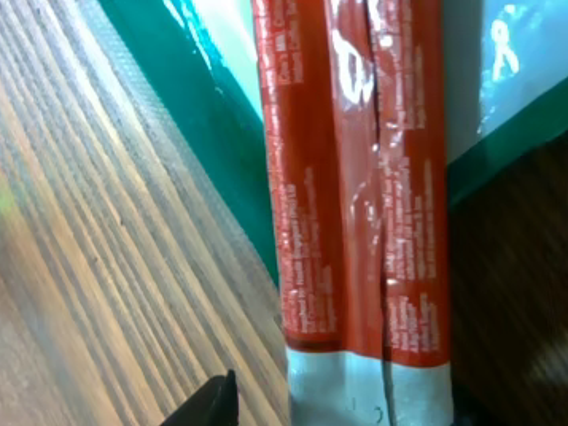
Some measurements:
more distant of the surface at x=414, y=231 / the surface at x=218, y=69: The surface at x=218, y=69.
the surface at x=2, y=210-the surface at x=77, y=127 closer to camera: The surface at x=77, y=127.
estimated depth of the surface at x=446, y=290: 7.1 cm.
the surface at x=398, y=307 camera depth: 7.1 cm.
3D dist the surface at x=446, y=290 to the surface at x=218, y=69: 5.5 cm.
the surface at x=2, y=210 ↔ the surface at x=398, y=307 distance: 16.2 cm.
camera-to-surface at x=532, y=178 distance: 7.7 cm.
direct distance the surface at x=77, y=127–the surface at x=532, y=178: 12.2 cm.
